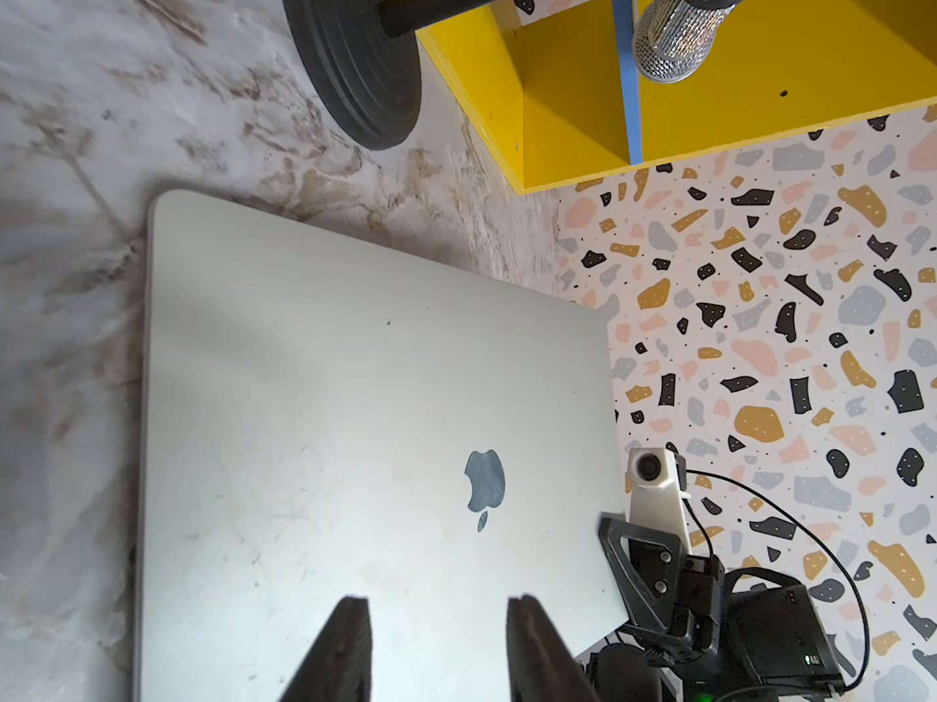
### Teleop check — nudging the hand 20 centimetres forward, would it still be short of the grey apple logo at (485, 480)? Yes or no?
No

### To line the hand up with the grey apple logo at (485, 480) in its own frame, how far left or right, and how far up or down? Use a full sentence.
The alignment correction needed for the grey apple logo at (485, 480) in the gripper's own frame is 2.3 centimetres to the right and 7.2 centimetres down.

